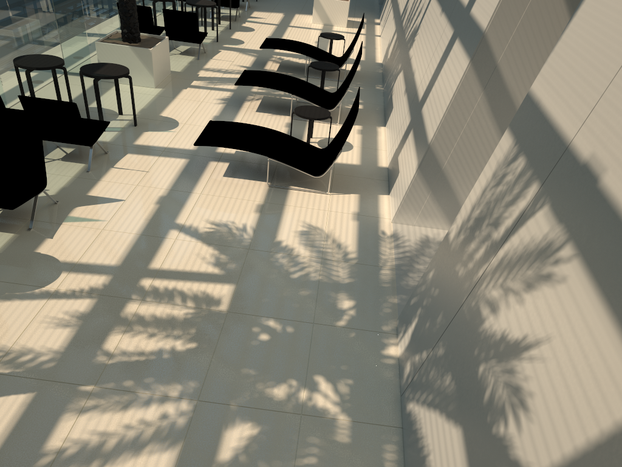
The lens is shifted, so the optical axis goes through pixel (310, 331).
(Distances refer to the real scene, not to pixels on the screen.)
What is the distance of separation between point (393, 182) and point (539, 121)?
392 centimetres

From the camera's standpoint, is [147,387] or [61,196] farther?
[61,196]

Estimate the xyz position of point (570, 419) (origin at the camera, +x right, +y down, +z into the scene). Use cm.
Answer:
(111, 38, 228)

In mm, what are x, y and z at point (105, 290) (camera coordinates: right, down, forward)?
(-1976, -401, 5088)

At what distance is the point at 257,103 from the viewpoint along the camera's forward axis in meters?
9.55

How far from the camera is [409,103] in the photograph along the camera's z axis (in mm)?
7825

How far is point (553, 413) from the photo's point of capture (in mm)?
2395

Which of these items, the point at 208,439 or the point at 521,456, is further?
the point at 208,439

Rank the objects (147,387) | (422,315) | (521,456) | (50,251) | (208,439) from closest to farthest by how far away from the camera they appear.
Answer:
1. (521,456)
2. (208,439)
3. (147,387)
4. (422,315)
5. (50,251)

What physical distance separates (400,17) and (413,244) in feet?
26.7

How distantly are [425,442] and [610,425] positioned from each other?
1704 mm

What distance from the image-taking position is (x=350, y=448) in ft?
13.0

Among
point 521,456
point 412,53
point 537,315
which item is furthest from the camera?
point 412,53

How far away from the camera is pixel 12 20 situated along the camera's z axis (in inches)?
317

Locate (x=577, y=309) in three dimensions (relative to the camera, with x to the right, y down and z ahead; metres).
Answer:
(1.24, -0.10, 2.45)

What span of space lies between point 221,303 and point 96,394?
1498 mm

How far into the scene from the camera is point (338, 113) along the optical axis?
31.5ft

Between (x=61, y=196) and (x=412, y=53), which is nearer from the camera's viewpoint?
(x=61, y=196)

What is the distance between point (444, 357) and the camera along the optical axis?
3.78 metres

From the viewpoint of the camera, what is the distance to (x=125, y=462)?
3677mm

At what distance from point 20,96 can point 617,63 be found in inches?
250

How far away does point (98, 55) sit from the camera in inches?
368

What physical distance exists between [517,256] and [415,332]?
4.81 ft
